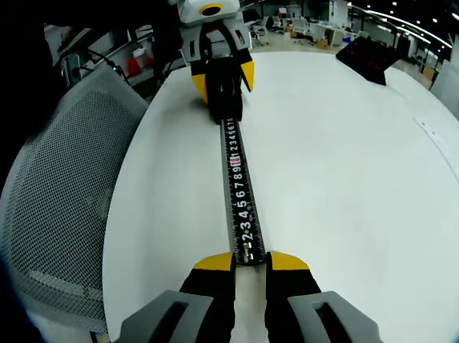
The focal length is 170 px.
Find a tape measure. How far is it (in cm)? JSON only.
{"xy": [247, 249], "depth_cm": 11.9}
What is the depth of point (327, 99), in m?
0.264
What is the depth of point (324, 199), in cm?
15.0
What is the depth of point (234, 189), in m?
0.159
